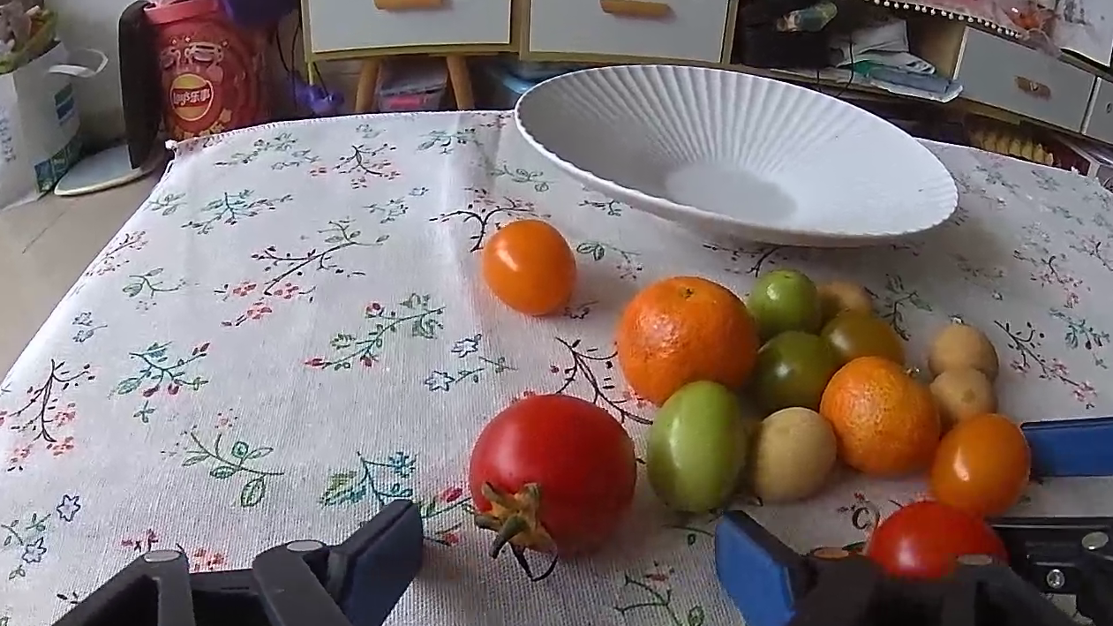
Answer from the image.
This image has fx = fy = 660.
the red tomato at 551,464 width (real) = 38 millimeters.
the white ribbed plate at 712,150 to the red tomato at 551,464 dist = 247 millimeters.
